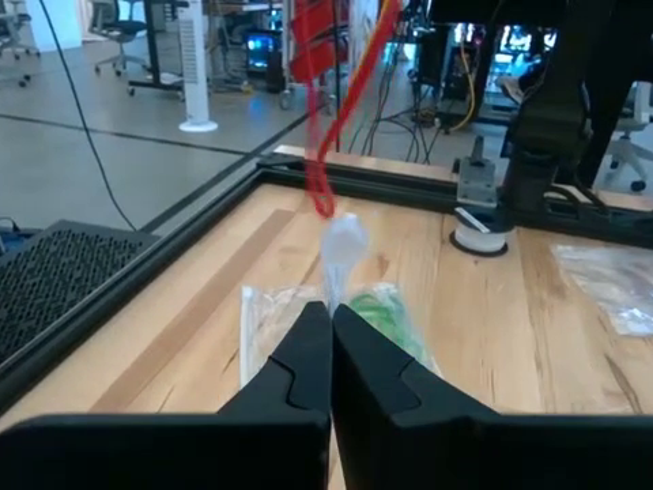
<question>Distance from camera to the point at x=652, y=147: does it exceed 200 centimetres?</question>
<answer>Yep</answer>
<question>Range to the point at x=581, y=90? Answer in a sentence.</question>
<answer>From where the picture was taken, the point at x=581, y=90 is about 49.5 centimetres away.</answer>
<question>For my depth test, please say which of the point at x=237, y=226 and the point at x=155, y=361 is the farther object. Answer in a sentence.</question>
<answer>Measured from the camera, the farther of the point at x=237, y=226 and the point at x=155, y=361 is the point at x=237, y=226.</answer>
